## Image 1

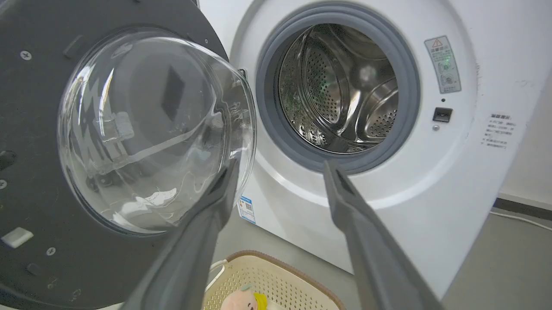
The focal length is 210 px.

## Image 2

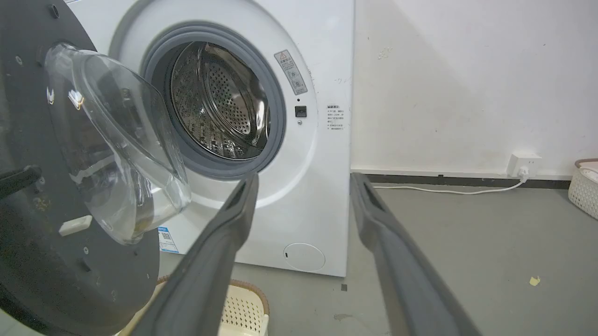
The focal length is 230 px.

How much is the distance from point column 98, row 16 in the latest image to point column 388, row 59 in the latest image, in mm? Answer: 831 mm.
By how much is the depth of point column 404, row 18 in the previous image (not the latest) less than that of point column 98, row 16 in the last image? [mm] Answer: 144 mm.
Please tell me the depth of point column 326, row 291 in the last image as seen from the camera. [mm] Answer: 622 mm.
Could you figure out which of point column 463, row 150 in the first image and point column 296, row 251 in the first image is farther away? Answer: Point column 296, row 251 in the first image.
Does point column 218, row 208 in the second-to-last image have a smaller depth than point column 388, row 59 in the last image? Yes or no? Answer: Yes.
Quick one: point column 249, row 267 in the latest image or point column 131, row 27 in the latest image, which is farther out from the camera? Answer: Point column 249, row 267 in the latest image.
